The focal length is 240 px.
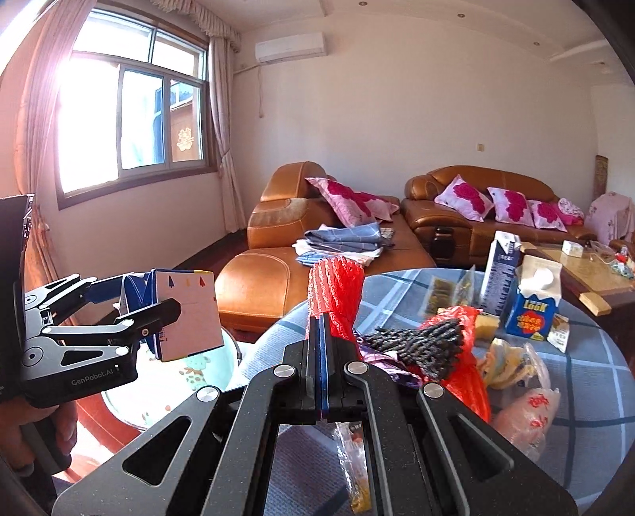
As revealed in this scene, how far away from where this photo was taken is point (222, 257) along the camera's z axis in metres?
2.30

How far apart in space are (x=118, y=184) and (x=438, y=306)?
1.85 metres

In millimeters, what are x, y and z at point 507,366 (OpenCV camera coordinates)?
(202, 111, 179)

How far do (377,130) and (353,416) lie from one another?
8.984 feet

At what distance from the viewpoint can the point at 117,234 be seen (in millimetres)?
1256

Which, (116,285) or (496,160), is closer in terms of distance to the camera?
(116,285)

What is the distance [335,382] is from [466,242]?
1948 millimetres

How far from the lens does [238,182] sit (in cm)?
273.8

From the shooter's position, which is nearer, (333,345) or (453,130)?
(333,345)

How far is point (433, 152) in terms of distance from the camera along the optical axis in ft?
7.41

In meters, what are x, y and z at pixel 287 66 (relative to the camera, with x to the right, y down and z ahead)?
(-0.313, -2.231, 2.148)

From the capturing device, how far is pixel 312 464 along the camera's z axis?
0.475ft

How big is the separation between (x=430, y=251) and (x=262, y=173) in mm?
2005

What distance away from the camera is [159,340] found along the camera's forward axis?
13.9 centimetres

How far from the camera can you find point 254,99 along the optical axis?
2.35 m

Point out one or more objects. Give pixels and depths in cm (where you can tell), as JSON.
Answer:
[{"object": "coffee table", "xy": [587, 274]}, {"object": "basin", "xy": [206, 369]}, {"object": "black net", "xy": [421, 345]}, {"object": "carton", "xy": [191, 318], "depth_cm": 16.3}, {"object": "red foam net sleeve", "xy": [337, 286]}, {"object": "red plastic bag", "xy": [464, 381], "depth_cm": 14.2}]

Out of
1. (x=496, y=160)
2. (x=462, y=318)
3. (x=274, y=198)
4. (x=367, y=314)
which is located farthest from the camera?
(x=496, y=160)

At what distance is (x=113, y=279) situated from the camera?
0.15m
